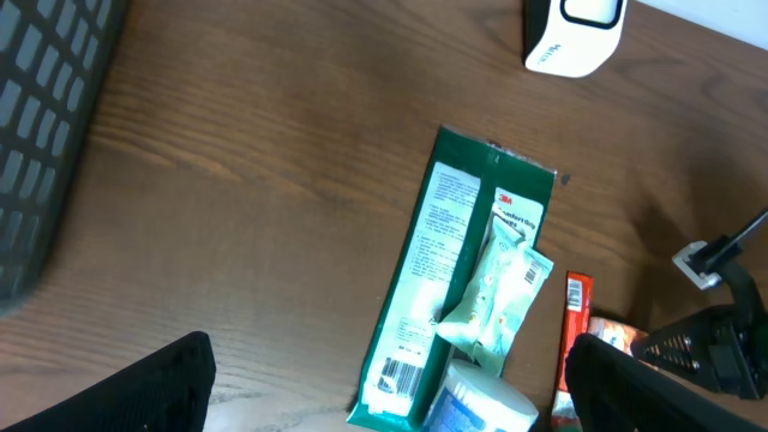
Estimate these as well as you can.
> What's the barcode at column 399, row 379's width?
34 millimetres
> At what distance from the camera does the packet at column 481, row 324 appear?
351 millimetres
> Taking depth into account, what's the distance between the barcode at column 399, row 379 and the packet at column 481, row 324?
92 millimetres
> What's the distance to the barcode at column 399, row 379 from the camera position?
358 millimetres
